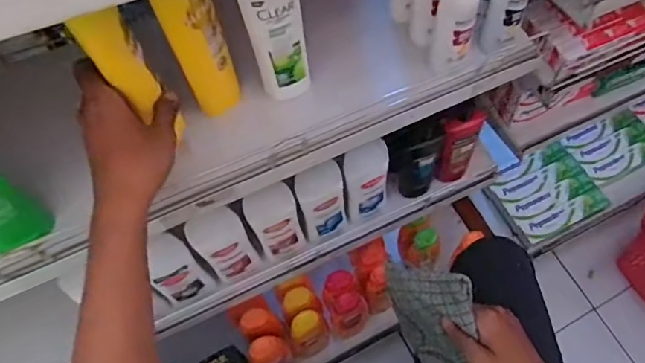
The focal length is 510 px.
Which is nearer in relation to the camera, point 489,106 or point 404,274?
point 404,274

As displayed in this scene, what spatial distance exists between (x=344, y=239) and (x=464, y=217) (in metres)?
0.41

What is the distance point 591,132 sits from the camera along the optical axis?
1.05 m

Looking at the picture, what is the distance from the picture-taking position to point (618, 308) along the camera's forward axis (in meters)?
1.09

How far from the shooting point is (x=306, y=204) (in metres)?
0.65

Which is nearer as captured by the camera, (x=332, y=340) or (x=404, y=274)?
(x=404, y=274)

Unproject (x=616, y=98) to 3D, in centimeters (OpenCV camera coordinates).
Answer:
(52.9, -15.0, 85.7)

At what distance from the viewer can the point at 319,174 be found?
618 mm

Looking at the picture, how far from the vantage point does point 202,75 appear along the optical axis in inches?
20.21

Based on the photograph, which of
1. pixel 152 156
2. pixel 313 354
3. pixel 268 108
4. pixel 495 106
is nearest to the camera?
pixel 152 156

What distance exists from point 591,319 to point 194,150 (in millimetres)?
959

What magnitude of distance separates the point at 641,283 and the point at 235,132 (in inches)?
40.74

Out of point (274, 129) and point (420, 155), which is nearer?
point (274, 129)

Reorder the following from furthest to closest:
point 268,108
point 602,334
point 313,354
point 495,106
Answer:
point 602,334 > point 313,354 > point 495,106 > point 268,108

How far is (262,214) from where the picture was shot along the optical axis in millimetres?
631

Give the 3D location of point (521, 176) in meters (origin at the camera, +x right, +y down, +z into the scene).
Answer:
(0.419, -0.010, 1.030)

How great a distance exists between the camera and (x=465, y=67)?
1.786 feet

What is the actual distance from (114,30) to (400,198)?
17.45 inches

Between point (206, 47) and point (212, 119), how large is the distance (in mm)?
88

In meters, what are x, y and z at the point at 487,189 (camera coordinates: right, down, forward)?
(0.341, 0.016, 1.018)

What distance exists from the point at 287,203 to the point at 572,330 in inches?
32.89

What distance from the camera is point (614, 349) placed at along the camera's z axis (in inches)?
40.71

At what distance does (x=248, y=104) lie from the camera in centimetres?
55.9
